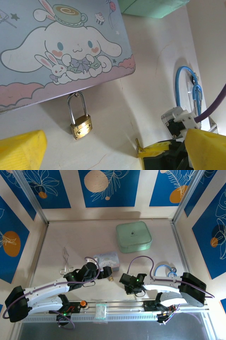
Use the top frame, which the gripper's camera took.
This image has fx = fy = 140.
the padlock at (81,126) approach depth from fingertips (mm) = 77
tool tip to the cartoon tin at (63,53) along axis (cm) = 6.5
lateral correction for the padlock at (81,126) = left
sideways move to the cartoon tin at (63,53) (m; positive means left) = 0.050
